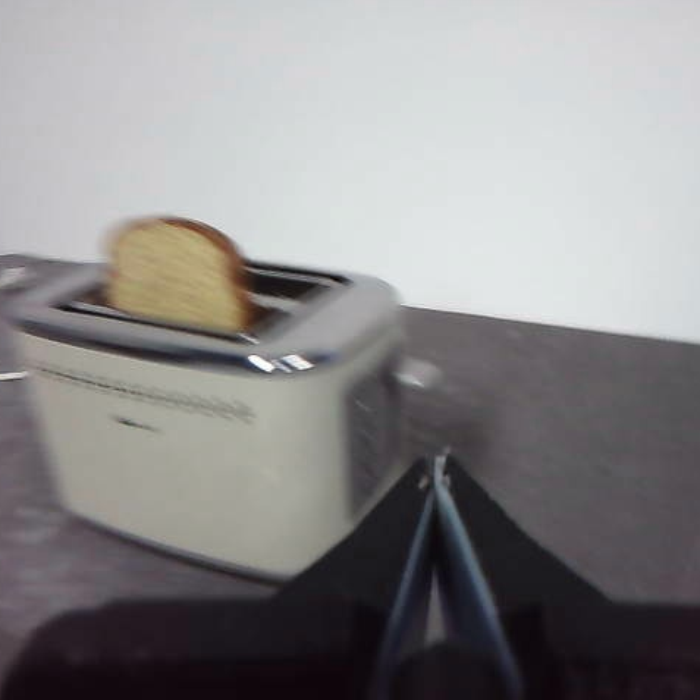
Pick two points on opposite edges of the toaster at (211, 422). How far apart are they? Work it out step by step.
Physical size ≈ 24.9 cm
Edges: (40, 426), (403, 418)
Apparent size = sqrt((403 - 40)^2 + (426 - 418)^2) = 363 px
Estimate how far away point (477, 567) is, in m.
0.088
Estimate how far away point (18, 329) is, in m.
0.427
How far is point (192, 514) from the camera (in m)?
0.435
